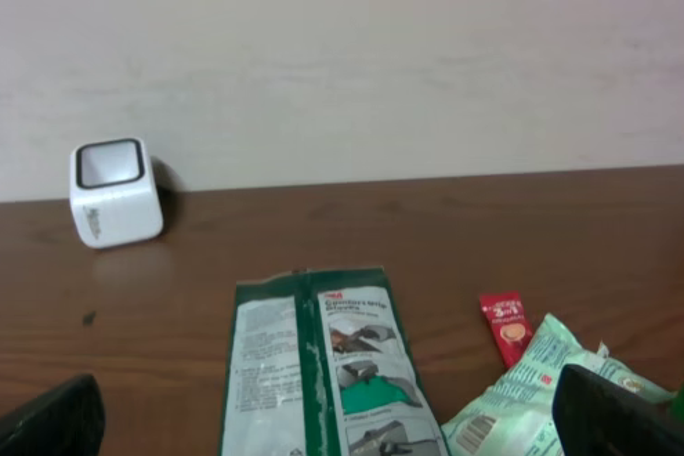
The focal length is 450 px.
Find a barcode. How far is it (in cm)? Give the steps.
Position in the image: (480, 426)
Edges: (465, 448), (485, 416)
Size in pixels = sqrt((485 - 465)^2 + (448 - 416)^2) = 38 px
True size: about 2.2 cm
Depth = focal length * true size / size in pixels = 450 * 2.2 / 38 = 26.1 cm
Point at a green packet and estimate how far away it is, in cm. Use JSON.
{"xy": [332, 434], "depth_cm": 25.8}
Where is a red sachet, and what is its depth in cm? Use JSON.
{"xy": [500, 306], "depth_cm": 36.1}
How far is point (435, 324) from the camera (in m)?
0.36
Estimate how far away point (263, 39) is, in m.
0.52
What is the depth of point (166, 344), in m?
0.35
